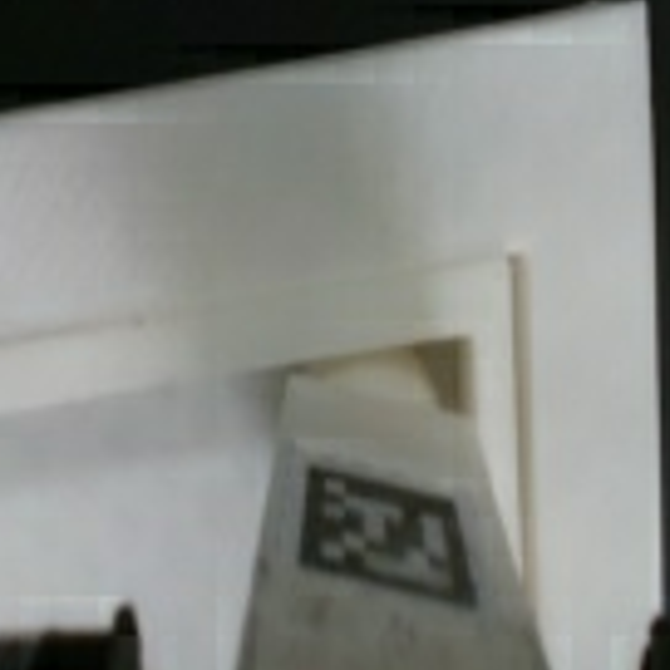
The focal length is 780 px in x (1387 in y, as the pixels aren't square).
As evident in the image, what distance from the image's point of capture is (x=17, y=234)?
0.417ft

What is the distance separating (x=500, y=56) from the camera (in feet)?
0.400

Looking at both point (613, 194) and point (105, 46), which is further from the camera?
point (105, 46)

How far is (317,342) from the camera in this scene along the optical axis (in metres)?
0.128

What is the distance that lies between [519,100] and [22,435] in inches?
4.08

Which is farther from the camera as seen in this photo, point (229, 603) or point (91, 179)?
point (229, 603)

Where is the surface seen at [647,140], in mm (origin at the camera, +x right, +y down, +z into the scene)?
(50, -17, 123)

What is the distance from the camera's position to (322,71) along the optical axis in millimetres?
123

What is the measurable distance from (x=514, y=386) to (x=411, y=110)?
31 millimetres

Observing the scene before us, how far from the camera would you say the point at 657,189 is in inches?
5.92

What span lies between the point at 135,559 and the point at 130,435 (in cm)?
1.5

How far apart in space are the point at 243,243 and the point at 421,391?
0.035 m

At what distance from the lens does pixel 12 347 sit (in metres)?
0.129

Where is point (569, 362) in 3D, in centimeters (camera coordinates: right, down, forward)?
(3.8, 0.2, 12.7)

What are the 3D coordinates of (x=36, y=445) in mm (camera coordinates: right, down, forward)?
(-60, 12, 158)

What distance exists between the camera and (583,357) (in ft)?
0.417

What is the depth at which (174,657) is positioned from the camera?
16.3cm

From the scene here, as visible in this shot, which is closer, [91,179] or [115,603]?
[91,179]

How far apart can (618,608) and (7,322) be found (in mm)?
105

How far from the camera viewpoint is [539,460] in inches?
5.10

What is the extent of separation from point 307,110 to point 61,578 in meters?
0.080
